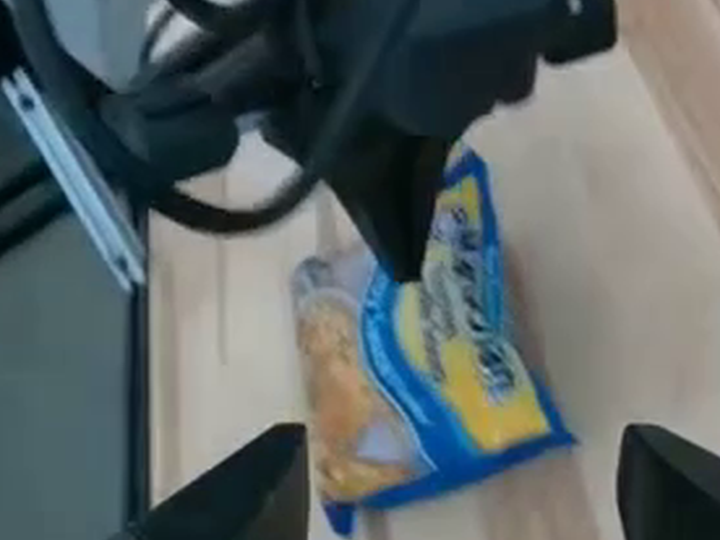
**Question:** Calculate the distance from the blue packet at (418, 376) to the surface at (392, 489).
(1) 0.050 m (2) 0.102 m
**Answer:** 1

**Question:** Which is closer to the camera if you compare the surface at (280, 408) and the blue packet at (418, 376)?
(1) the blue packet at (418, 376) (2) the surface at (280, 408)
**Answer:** 1

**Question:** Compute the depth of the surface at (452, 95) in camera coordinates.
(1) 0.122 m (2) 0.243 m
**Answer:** 2

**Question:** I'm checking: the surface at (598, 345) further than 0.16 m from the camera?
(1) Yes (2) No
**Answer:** 1

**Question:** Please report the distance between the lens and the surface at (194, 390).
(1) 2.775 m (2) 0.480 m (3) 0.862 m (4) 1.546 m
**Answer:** 2

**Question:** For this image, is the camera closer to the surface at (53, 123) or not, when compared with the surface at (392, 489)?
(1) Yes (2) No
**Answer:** 2

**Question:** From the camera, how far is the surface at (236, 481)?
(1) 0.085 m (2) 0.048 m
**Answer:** 1

